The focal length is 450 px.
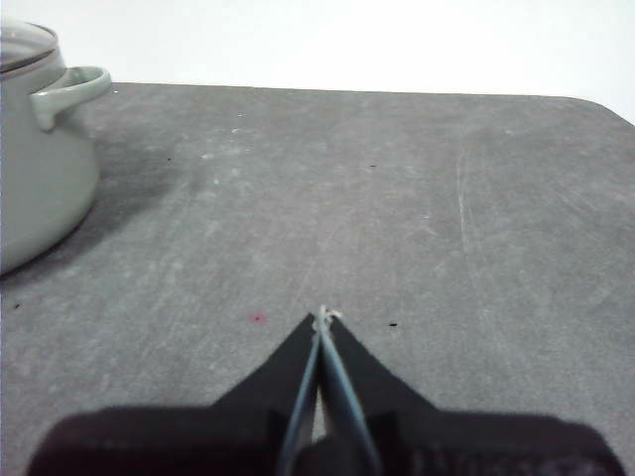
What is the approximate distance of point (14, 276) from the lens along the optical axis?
325mm

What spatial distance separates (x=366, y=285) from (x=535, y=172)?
0.922ft

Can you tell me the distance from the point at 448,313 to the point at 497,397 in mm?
67

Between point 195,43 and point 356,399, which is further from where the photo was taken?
point 195,43

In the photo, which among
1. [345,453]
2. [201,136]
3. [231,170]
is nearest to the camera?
[345,453]

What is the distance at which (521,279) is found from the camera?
33.9 centimetres

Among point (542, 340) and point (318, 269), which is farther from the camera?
point (318, 269)

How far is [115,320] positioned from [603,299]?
33.7cm

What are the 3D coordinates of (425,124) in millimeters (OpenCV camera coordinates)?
(136, -153, 611)

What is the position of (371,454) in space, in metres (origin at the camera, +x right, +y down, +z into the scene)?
(0.007, 0.034, 0.071)

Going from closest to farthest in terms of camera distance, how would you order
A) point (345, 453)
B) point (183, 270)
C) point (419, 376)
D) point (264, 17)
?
1. point (345, 453)
2. point (419, 376)
3. point (183, 270)
4. point (264, 17)

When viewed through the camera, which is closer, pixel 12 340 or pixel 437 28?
pixel 12 340

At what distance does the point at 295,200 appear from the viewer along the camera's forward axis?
16.92 inches

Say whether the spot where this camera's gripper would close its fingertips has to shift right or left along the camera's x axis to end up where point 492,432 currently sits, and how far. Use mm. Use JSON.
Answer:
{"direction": "right", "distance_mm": 21}

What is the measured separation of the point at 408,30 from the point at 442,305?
510 millimetres

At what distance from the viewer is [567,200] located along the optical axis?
441mm

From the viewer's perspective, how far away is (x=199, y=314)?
0.30 meters

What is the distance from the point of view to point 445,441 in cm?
5.4

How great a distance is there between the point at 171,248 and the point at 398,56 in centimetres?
50.2

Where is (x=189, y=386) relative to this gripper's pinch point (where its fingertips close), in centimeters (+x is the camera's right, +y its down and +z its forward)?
(-7.7, 5.8, 11.9)

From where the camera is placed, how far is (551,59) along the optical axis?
27.14 inches

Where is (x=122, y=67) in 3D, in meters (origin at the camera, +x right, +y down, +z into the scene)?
(-0.322, -0.269, 0.715)

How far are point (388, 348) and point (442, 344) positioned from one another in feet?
0.11

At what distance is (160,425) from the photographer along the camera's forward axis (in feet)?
0.18

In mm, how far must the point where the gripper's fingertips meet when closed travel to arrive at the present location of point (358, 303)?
181

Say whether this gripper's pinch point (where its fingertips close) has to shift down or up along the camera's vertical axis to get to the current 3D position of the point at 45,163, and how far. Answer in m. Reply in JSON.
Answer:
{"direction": "up", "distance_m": 0.076}

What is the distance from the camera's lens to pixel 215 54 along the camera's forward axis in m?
0.70
